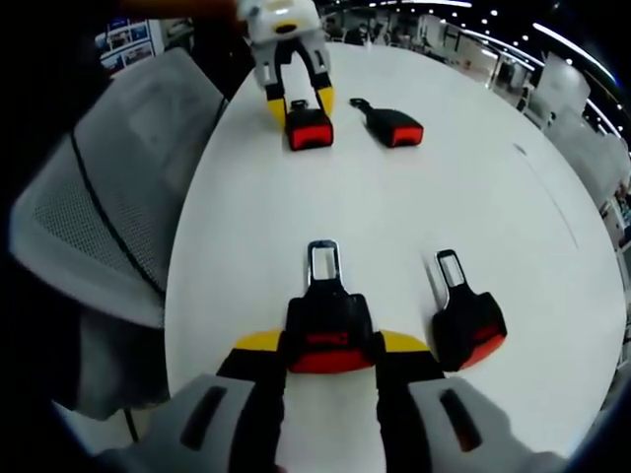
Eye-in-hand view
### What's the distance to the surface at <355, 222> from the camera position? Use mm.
167 millimeters.

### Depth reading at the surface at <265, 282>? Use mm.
143 millimeters.

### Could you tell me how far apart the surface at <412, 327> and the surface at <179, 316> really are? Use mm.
172 millimeters.

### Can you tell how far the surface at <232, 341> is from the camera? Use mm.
121 millimeters.

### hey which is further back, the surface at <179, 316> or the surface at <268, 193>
The surface at <268, 193>.

